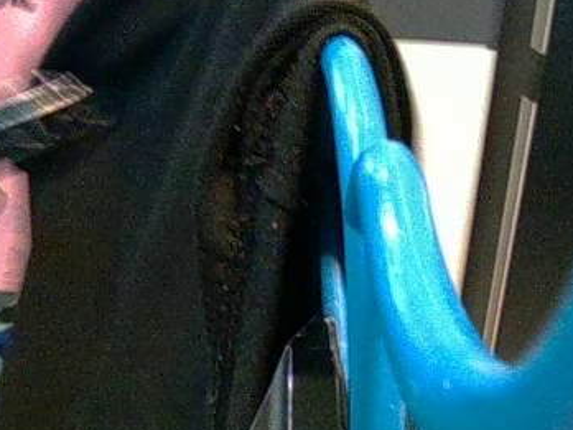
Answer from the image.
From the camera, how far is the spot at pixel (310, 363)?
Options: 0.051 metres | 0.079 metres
0.079 metres
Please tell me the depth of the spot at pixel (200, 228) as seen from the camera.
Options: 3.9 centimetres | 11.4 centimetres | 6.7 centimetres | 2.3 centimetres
11.4 centimetres
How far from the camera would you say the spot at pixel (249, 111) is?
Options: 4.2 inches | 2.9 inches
4.2 inches
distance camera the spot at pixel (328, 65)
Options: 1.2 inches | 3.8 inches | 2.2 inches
3.8 inches
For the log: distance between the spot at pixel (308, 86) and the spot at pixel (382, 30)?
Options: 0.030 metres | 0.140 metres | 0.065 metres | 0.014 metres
0.014 metres
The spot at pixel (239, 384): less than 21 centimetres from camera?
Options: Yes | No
Yes
